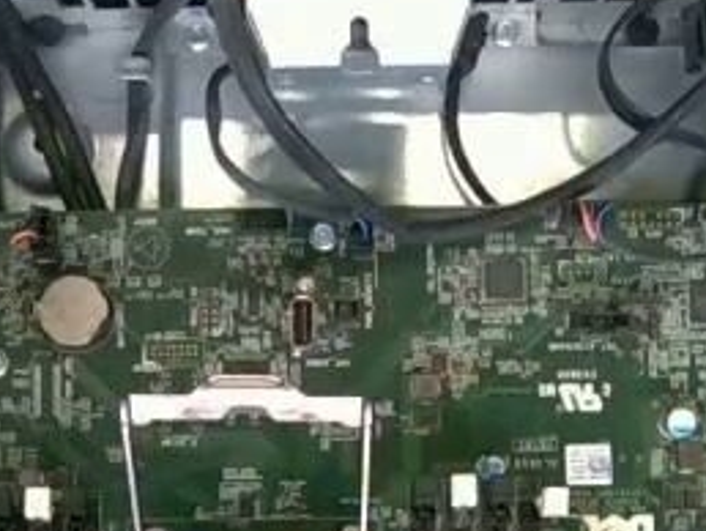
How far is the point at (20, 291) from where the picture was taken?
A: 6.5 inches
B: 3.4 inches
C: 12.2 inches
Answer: C
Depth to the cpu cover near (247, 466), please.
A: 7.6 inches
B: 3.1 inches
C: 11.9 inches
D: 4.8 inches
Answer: C
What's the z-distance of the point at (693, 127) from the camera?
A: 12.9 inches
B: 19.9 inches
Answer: A
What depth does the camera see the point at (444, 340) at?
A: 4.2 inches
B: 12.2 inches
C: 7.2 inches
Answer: B
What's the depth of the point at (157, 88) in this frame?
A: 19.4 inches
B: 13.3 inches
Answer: B
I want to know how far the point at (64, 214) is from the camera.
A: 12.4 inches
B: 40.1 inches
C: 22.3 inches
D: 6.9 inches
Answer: A
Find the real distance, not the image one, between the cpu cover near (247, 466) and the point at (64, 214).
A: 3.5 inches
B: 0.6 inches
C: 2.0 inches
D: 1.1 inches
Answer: A
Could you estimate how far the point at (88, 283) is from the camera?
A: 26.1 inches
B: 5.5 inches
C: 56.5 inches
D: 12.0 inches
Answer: D
